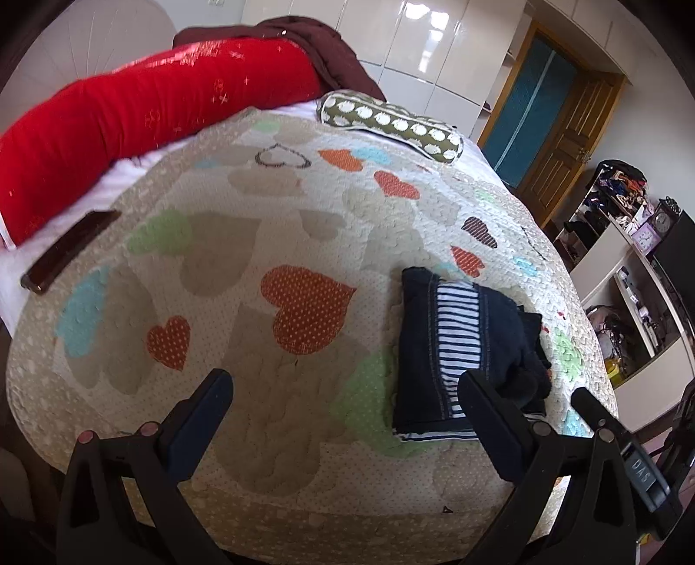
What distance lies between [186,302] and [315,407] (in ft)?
0.47

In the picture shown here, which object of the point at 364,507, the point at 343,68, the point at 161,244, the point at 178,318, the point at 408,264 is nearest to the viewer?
the point at 364,507

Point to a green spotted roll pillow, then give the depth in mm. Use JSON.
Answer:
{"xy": [391, 121], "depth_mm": 590}

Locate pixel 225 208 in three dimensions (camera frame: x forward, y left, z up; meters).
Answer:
(0.295, 0.149, 0.104)

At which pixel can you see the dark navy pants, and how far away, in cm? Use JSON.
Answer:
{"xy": [460, 343], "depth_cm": 19.2}

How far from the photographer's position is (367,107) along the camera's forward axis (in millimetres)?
582

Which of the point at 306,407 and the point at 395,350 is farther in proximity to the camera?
the point at 395,350

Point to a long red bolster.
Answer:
(143, 113)

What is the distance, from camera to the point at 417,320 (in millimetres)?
210

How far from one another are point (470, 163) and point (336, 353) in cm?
86.0

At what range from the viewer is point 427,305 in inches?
8.38

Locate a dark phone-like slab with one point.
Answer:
[70,252]

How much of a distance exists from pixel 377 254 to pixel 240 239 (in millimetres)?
156

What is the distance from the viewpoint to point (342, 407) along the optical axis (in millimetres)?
188

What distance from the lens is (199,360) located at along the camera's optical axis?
18.0cm

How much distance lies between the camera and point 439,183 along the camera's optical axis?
50.1 centimetres

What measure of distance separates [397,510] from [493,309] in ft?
0.59

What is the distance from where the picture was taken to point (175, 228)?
0.840ft

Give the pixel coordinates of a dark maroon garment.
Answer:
(303, 39)

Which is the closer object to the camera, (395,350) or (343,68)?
(395,350)

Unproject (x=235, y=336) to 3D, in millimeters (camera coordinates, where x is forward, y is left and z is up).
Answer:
(201, 89, -35)

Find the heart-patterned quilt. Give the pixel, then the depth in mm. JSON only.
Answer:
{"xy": [269, 260], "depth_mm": 262}

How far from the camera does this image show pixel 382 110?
1.924ft
